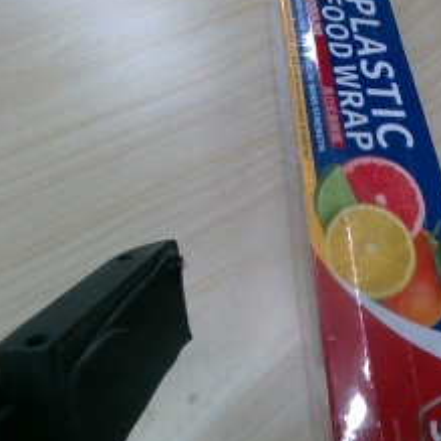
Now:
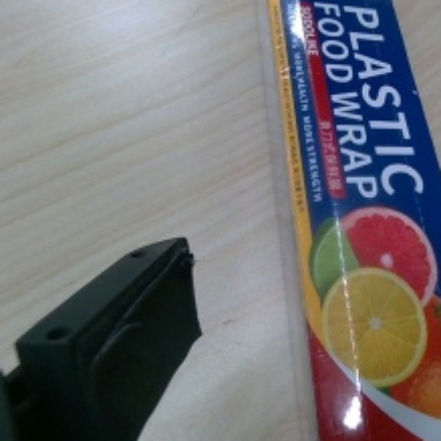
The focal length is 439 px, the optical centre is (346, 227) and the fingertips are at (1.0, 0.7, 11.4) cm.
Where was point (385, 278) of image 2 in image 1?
[379, 213]
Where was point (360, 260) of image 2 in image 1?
[358, 198]
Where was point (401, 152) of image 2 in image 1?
[394, 114]
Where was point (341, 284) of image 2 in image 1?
[341, 217]
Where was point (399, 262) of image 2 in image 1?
[392, 201]
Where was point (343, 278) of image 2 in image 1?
[343, 212]
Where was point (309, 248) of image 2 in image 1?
[313, 189]
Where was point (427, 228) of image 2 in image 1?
[417, 175]
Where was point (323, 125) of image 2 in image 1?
[326, 91]
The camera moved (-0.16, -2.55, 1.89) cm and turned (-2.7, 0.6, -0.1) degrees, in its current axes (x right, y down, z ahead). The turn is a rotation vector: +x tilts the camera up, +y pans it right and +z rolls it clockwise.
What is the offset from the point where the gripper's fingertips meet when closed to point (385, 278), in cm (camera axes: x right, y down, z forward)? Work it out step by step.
Same point in image 1: (379, 213)
Lens distortion: small
Corrected for the turn = (379, 213) rotated by (2.7, -0.6, 0.1) degrees = (375, 192)
Disparity in y = 192 - 278 = -86 px
Pixels from centre = 192 - 227 = -35 px
Depth = (focal length × move down - pixels from centre × move ahead) / disparity = (439 × (-2.55) - (-35) × 1.89) / (-86) = (-1119.45 - (-66.15)) / (-86) = -1053.3 / (-86) = 12.2 cm
Right of the camera = (x - centre x) × depth / focal length = (385 - 346) × 12.2 / 439 = 1.1 cm
Down from the camera = (y - centre y) × depth / focal length = (278 - 227) × 12.2 / 439 = 1.4 cm
From the fingertips = (right, down, depth) - fingertips = (1.1, 1.4, 12.2) - (1.0, 0.7, 11.4) = (0.1, 0.7, 0.8) cm
Between the fingers? maybe
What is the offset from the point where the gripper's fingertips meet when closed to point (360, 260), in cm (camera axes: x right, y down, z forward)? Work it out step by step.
Same point in image 1: (358, 198)
Lens distortion: small
Corrected for the turn = (358, 198) rotated by (2.7, -0.6, 0.1) degrees = (354, 177)
Disparity in y = 177 - 260 = -83 px
Pixels from centre = 177 - 227 = -50 px
Depth = (focal length × move down - pixels from centre × move ahead) / disparity = (439 × (-2.55) - (-50) × 1.89) / (-83) = (-1119.45 - (-94.5)) / (-83) = -1024.95 / (-83) = 12.3 cm
Right of the camera = (x - centre x) × depth / focal length = (360 - 346) × 12.3 / 439 = 0.4 cm
Down from the camera = (y - centre y) × depth / focal length = (260 - 227) × 12.3 / 439 = 0.9 cm
From the fingertips = (right, down, depth) - fingertips = (0.4, 0.9, 12.3) - (1.0, 0.7, 11.4) = (-0.6, 0.2, 0.9) cm
Between the fingers? maybe
